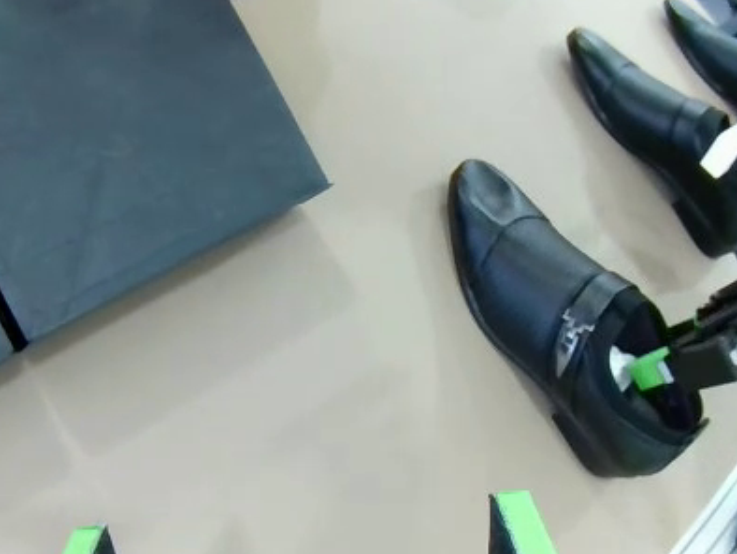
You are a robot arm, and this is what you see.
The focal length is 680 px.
- Is the gap between the camera and the spot at (679, 148) smaller than 10 inches?
- No
- quick check: the spot at (143, 171) or the spot at (526, 47) closer to cam?
- The spot at (143, 171)
- Work out how far the spot at (79, 53) is from the camera's viewpoint.
- Around 14.7 inches
- depth of the spot at (378, 178)
- Around 20.9 inches
- How far is the spot at (679, 148) located from the spot at (143, 171)?
- Around 18.9 inches
- Depth of the spot at (103, 407) from the viewer?
- Around 15.6 inches
